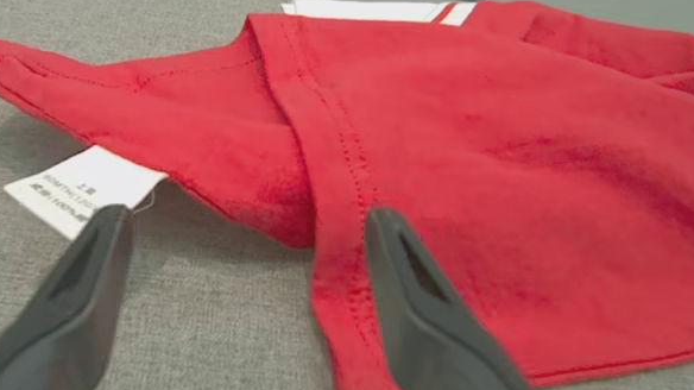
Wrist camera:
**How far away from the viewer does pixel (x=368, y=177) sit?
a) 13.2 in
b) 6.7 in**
b) 6.7 in

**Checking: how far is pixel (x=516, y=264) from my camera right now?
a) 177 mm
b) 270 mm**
a) 177 mm

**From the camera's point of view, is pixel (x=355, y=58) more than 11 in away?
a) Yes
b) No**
b) No

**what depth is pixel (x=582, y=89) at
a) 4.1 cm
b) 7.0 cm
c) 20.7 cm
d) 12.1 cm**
c) 20.7 cm

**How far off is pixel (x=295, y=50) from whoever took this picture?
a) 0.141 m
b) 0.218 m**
b) 0.218 m

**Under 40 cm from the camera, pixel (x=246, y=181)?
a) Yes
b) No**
a) Yes

